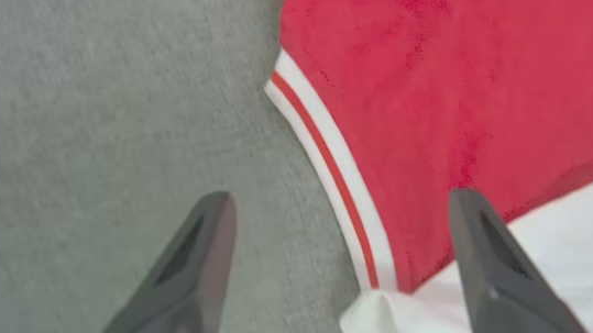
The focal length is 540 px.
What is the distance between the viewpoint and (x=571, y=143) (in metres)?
0.20

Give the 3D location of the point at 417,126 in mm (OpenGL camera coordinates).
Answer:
(44, 14, -193)

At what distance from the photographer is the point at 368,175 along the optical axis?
192 millimetres

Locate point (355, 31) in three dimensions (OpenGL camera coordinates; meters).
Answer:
(0.022, 0.049, -0.192)

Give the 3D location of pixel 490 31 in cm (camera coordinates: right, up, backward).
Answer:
(7.3, 5.1, -19.4)

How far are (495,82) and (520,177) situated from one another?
3.7 cm

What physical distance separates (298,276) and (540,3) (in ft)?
0.45

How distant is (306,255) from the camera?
7.77 inches

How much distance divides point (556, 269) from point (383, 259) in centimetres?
6.3

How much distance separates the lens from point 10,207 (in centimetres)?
18.9

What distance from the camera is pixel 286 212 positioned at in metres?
0.20

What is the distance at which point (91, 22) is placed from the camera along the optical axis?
194mm

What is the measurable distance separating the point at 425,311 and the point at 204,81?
0.368 feet

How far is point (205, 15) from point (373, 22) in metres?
0.06

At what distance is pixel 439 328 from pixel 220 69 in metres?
0.12

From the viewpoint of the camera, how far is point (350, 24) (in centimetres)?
19.1

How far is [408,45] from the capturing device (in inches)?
7.56

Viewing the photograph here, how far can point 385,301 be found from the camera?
7.44 inches
